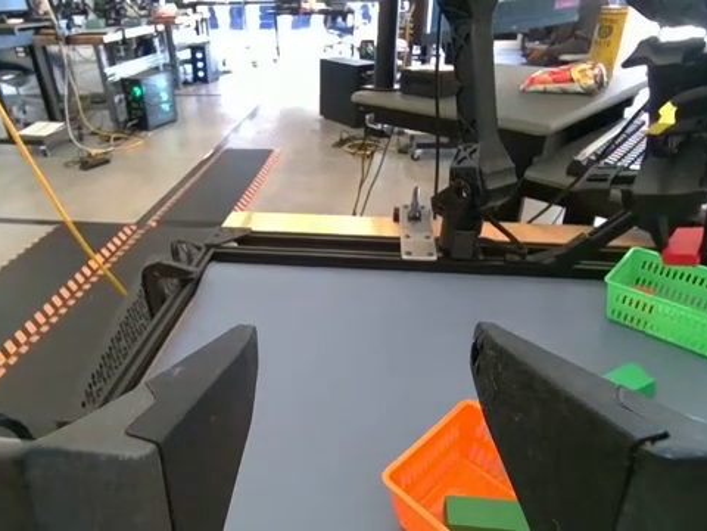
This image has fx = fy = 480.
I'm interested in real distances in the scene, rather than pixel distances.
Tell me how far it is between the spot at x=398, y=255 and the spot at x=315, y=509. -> about 40.1cm
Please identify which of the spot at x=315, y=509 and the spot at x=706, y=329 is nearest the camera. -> the spot at x=315, y=509
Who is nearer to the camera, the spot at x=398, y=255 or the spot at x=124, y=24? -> the spot at x=398, y=255
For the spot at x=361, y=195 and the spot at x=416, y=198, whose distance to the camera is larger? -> the spot at x=361, y=195
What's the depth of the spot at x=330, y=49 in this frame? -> about 475.3cm
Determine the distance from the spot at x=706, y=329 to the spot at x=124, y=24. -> about 504.3cm
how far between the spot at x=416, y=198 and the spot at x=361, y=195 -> about 224.0cm
